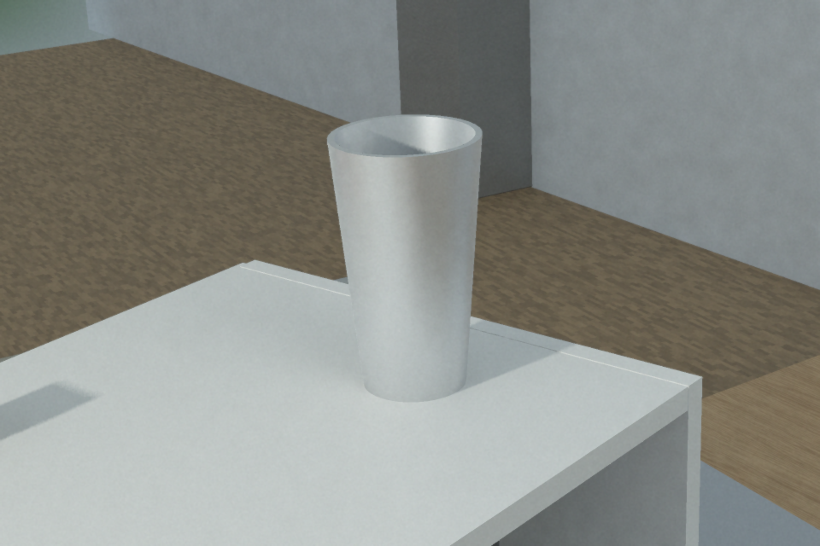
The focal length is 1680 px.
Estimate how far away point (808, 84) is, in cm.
319.2
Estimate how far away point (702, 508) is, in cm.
97.4
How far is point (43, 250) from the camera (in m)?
3.697
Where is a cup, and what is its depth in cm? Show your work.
Position in the image: (409, 247)
Endpoints: (387, 399), (406, 115)
Apparent span = sqrt((406 - 387)^2 + (399 - 115)^2) = 285 px
Actual span: about 12.6 cm
Distance = focal length * actual span / apparent span = 1680 * 12.6 / 285 = 74.3 cm
